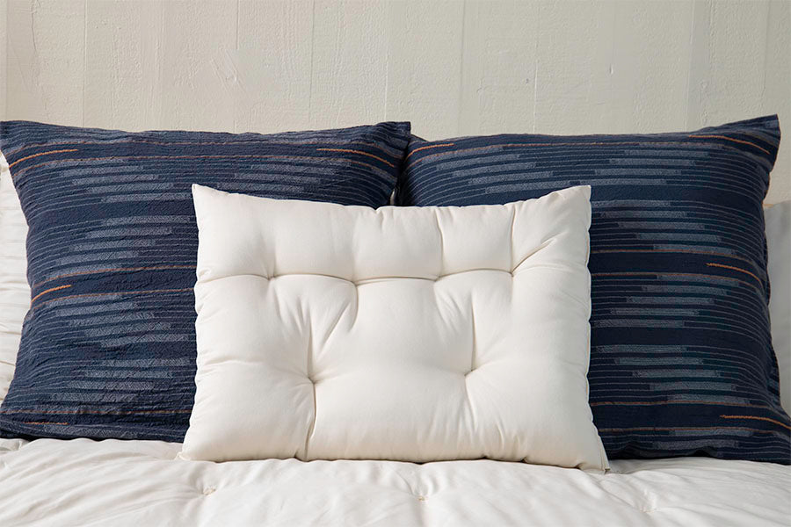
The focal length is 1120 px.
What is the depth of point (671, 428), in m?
1.652
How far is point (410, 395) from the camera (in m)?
1.521
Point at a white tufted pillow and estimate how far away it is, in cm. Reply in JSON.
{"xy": [391, 333], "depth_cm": 156.3}
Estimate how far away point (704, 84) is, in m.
2.280
